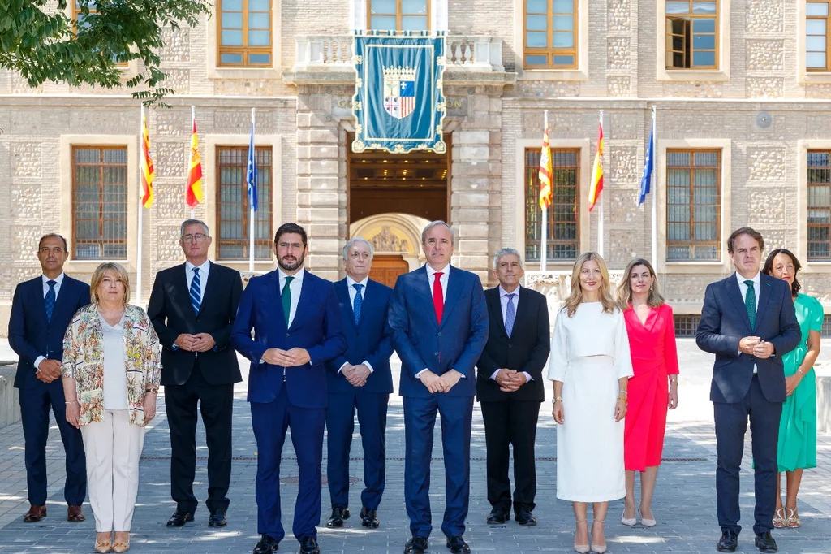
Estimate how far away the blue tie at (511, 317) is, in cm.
799.6
